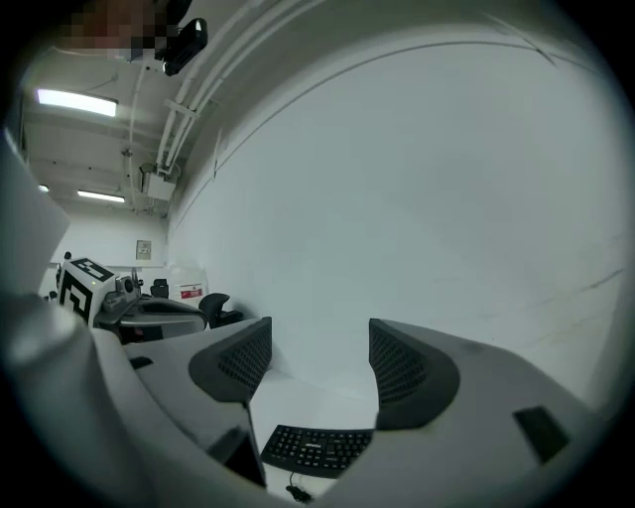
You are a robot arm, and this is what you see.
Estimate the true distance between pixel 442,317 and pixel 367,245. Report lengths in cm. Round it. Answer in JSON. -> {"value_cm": 26}
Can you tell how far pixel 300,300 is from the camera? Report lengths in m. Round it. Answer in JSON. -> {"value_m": 0.52}
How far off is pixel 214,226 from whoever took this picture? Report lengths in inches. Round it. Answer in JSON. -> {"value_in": 38}
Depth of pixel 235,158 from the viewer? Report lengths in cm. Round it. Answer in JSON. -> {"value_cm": 85}
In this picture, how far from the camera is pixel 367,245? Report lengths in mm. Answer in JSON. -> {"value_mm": 396}
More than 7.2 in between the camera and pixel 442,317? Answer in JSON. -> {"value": true}
